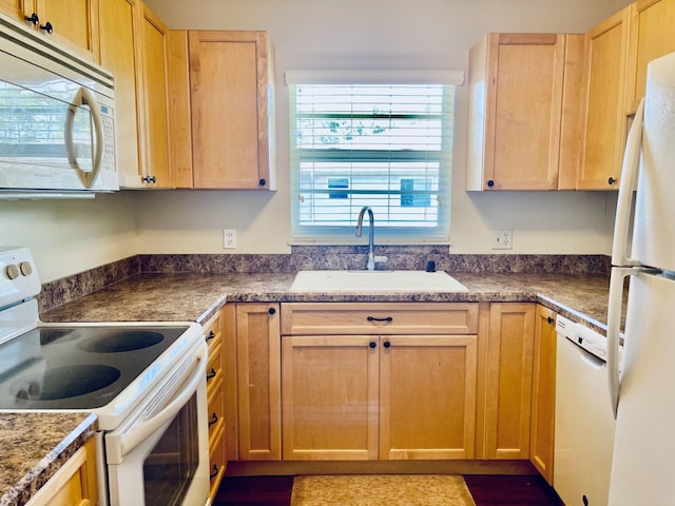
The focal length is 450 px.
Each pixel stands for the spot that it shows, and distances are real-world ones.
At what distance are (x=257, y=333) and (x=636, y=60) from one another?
6.41 feet

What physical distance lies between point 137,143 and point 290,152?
86cm

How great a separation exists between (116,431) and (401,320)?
1311 mm

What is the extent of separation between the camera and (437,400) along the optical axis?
2.05 meters

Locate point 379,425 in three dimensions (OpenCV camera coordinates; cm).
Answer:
(19, 78, 206)

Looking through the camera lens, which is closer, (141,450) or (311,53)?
(141,450)

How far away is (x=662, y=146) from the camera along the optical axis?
1041 millimetres

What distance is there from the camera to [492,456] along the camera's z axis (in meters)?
2.07

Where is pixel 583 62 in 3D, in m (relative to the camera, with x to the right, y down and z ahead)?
(1.17, -0.90, 2.16)

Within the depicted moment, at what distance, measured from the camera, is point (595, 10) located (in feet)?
7.88

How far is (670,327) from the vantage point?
1.01 metres

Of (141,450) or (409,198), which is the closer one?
(141,450)

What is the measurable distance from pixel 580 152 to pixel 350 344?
143 centimetres

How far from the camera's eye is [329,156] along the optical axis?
8.28 ft

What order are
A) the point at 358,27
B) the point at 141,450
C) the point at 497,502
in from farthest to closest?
the point at 358,27 → the point at 497,502 → the point at 141,450

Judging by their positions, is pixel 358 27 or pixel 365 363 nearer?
pixel 365 363

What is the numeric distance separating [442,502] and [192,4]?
2.71 metres

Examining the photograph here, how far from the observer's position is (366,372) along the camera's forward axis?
2033mm

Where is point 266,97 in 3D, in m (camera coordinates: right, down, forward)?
(-0.34, -0.74, 2.16)

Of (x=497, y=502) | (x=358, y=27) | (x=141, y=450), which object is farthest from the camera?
(x=358, y=27)

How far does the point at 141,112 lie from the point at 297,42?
0.97 metres

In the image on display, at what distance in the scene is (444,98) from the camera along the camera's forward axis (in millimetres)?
2479

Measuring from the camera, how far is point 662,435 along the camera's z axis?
1032mm
